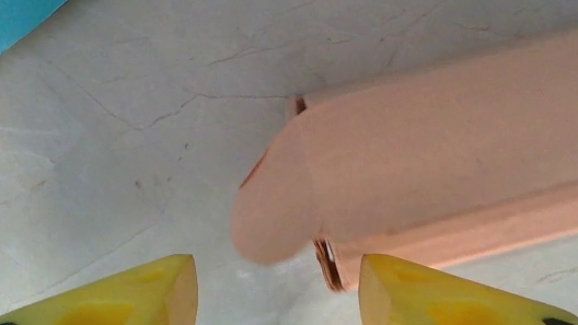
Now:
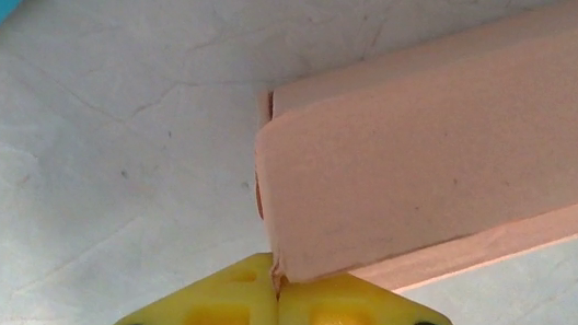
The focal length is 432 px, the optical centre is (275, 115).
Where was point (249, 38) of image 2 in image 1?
[269, 54]
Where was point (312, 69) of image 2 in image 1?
[329, 87]
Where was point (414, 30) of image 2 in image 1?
[428, 53]
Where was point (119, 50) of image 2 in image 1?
[145, 61]
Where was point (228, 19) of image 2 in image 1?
[250, 35]
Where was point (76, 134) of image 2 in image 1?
[94, 141]
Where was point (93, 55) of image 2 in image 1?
[119, 64]
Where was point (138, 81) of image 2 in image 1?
[160, 91]
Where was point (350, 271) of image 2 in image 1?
moved
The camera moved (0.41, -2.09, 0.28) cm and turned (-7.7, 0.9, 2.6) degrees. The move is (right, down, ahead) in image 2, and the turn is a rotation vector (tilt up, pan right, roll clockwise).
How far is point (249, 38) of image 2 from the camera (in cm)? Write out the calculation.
Same point in image 1: (269, 54)
Lens distortion: small
Corrected for the turn = (269, 54) rotated by (7.7, -0.9, -2.6) degrees = (258, -6)
Parallax in y = -6 - 38 = -44 px
Pixels from centre = -6 - 115 = -121 px
Depth = (focal length * move down - pixels from centre * move ahead) / parallax = (432 * (-2.09) - (-121) * 0.28) / (-44) = (-902.88 - (-33.88)) / (-44) = -869 / (-44) = 19.8 cm
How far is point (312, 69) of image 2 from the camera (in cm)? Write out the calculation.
Same point in image 1: (329, 87)
Lens distortion: small
Corrected for the turn = (329, 87) rotated by (7.7, -0.9, -2.6) degrees = (320, 26)
Parallax in y = 26 - 69 = -43 px
Pixels from centre = 26 - 115 = -89 px
Depth = (focal length * move down - pixels from centre * move ahead) / parallax = (432 * (-2.09) - (-89) * 0.28) / (-43) = (-902.88 - (-24.92)) / (-43) = -877.96 / (-43) = 20.4 cm
